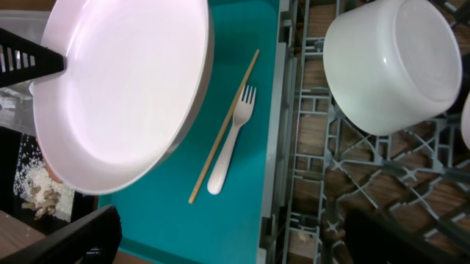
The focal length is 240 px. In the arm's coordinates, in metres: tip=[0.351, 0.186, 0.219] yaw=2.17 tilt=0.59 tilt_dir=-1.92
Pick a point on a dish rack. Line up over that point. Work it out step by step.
Dish rack: pixel (410, 163)
Going straight down, the gripper lands at: (293, 168)
Offset right in the image ≈ 0.119 m
Offset up in the image ≈ 0.007 m
Image right, in the arm's axes = (cos(yaw), sin(yaw)) = (cos(2.17), sin(2.17)) = (-0.564, 0.826)
Image up, in the arm's axes = (-sin(yaw), cos(yaw)) = (-0.826, -0.564)
Move = offset right * image right + offset up * image up = 0.119 * (-0.564, 0.826) + 0.007 * (-0.826, -0.564) = (-0.073, 0.094) m
New position = tip + move = (0.351, 0.186) + (-0.073, 0.094) = (0.278, 0.280) m
Length of the move = sqrt((-0.073)^2 + 0.094^2) = 0.119 m
Lined up before moving (within 0.02 m)? 0.119 >= 0.02, so no
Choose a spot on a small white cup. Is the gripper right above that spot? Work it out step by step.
Small white cup: pixel (392, 62)
Going straight down, the gripper lands at: (293, 168)
Offset right in the image ≈ 0.078 m
Offset up in the image ≈ 0.085 m
Image right, in the arm's axes = (cos(yaw), sin(yaw)) = (cos(2.17), sin(2.17)) = (-0.564, 0.826)
Image up, in the arm's axes = (-sin(yaw), cos(yaw)) = (-0.826, -0.564)
Move = offset right * image right + offset up * image up = 0.078 * (-0.564, 0.826) + 0.085 * (-0.826, -0.564) = (-0.114, 0.016) m
New position = tip + move = (0.351, 0.186) + (-0.114, 0.016) = (0.237, 0.202) m
Length of the move = sqrt((-0.114)^2 + 0.016^2) = 0.115 m
Lined up (within 0.02 m)? 0.115 >= 0.02, so no
